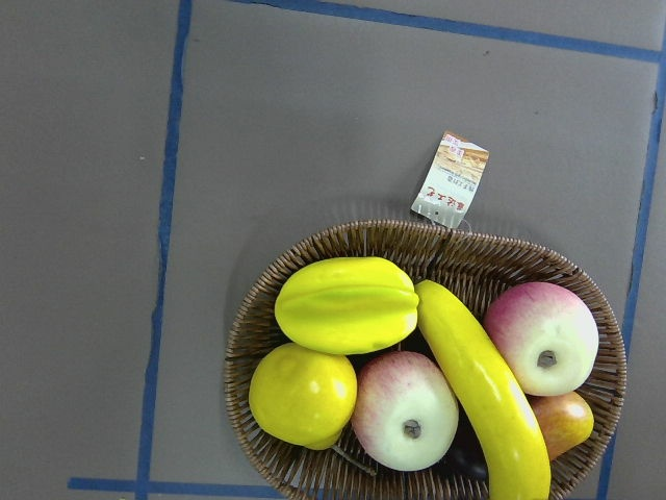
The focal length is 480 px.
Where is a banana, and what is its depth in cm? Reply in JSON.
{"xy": [477, 372], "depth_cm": 32.8}
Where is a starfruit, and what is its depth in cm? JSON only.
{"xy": [340, 304], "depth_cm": 32.8}
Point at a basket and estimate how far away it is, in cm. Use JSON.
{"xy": [477, 266], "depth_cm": 38.7}
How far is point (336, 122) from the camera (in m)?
0.39
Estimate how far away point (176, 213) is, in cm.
38.0
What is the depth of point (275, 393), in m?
0.33
